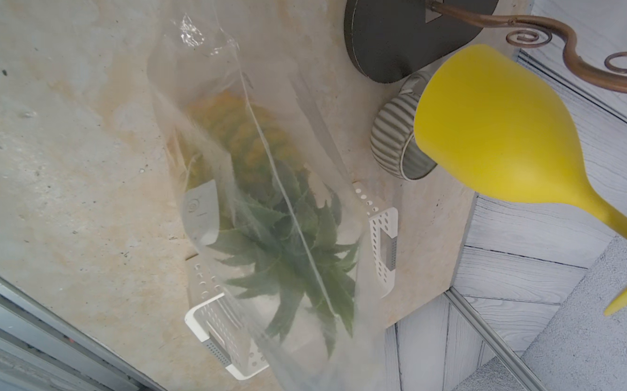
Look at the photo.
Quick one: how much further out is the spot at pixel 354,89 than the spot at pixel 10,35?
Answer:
14.6 centimeters.
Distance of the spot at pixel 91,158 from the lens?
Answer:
32.1 centimeters.
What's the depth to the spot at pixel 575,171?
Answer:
16.2 centimeters.
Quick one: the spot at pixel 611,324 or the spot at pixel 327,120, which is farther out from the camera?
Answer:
The spot at pixel 611,324.
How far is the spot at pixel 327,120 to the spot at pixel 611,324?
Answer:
61.8 centimeters.
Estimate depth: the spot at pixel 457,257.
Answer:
82.1 centimeters.
